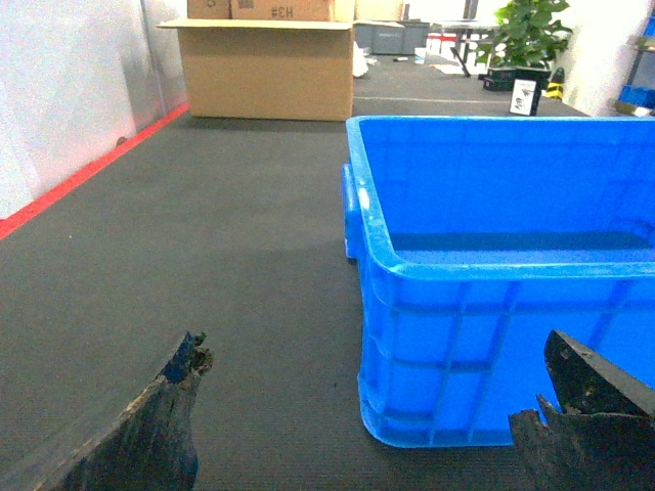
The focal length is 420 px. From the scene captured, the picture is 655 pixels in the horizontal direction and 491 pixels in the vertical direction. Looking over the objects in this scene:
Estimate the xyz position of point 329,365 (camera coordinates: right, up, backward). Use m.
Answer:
(-0.008, -0.104, -0.387)

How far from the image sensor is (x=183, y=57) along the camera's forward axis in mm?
1067

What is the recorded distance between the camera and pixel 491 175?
53.3 centimetres

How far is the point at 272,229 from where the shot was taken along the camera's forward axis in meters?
0.621

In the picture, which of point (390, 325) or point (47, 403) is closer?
point (390, 325)

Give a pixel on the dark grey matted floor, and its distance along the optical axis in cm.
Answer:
[236,256], 55.4 cm

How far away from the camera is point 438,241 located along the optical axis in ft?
1.831

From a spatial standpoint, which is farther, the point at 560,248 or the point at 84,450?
the point at 560,248

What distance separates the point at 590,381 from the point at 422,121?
1.484ft

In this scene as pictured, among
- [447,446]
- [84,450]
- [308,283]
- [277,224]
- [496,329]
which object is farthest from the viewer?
[277,224]

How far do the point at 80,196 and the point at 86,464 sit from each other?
793 millimetres

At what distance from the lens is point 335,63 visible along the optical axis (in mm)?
1057

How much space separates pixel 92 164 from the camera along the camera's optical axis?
0.871 m

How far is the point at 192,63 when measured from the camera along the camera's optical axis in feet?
3.521

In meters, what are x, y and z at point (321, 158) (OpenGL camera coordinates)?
(-0.034, 0.211, -0.906)

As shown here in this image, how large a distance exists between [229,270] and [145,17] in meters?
0.915

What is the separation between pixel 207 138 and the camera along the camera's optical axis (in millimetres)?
1025

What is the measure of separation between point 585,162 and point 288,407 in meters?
0.470
